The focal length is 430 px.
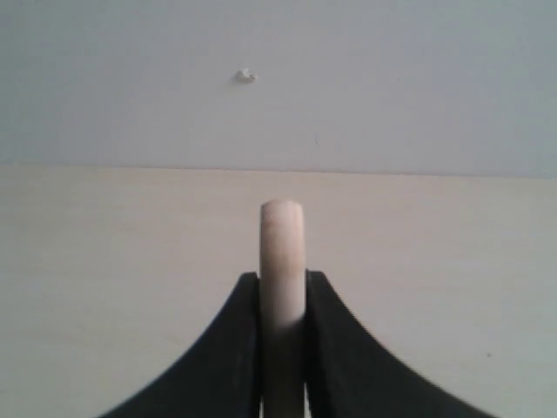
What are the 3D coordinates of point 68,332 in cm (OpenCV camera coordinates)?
(-16.5, 11.3, 34.2)

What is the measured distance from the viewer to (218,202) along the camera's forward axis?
49.9cm

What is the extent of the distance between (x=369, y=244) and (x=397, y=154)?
0.16 m

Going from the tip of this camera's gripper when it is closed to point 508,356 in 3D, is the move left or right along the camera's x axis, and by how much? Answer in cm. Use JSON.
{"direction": "right", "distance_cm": 16.4}

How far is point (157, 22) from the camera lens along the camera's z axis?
47.8 cm

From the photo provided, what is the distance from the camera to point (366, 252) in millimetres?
411

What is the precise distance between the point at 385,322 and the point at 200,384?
29.8cm

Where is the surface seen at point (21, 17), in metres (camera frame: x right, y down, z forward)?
(-0.289, -0.194, 0.489)

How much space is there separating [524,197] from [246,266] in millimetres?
325

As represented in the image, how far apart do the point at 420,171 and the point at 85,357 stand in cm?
41.8

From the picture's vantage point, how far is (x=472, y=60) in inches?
18.28

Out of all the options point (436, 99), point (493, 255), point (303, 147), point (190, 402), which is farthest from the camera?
point (303, 147)

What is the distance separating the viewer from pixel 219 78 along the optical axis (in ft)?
1.66

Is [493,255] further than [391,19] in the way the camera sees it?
No

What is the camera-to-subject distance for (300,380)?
0.09 metres

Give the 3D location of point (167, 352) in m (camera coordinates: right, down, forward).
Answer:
(-0.082, 0.121, 0.322)

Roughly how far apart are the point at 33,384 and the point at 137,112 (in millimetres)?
333

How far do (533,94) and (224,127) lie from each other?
1.164ft

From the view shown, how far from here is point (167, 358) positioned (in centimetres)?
31.8

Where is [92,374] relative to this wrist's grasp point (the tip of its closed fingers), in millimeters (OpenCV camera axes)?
(-133, 100, 188)

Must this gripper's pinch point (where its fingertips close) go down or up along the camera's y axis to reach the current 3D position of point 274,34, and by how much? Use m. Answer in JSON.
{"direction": "up", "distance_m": 0.202}

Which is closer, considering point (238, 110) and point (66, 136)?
point (238, 110)

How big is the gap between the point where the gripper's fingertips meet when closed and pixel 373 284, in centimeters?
27.4

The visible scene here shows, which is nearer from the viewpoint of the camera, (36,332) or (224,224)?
(36,332)

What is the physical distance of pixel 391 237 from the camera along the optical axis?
43.1cm

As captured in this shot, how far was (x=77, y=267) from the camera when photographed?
0.41 metres

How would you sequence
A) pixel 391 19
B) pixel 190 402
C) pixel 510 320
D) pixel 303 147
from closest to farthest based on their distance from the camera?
pixel 190 402, pixel 510 320, pixel 391 19, pixel 303 147
